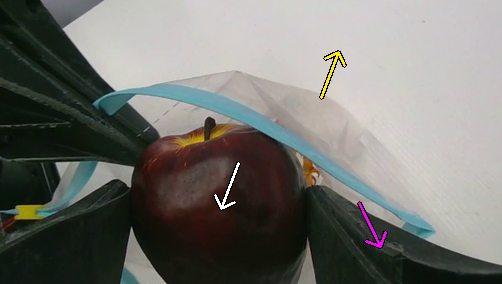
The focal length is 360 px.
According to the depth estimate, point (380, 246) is 3.4 in from the camera.
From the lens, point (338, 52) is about 17.3 in away.
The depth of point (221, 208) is 4.8 in.
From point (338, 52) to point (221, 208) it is 14.2 in.
